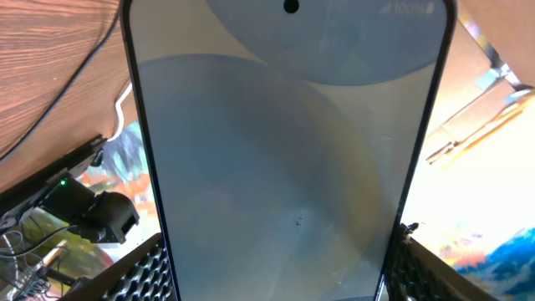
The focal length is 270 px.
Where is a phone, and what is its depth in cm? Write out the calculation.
Position in the image: (284, 167)
Edge pixels: (145, 150), (419, 150)
Span in pixels = 419 - 145 = 274 px
Actual span: about 7.6 cm
Depth = focal length * actual span / span in pixels = 270 * 7.6 / 274 = 7.5 cm
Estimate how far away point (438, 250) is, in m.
1.109
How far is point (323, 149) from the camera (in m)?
0.075
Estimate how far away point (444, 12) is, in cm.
6.1
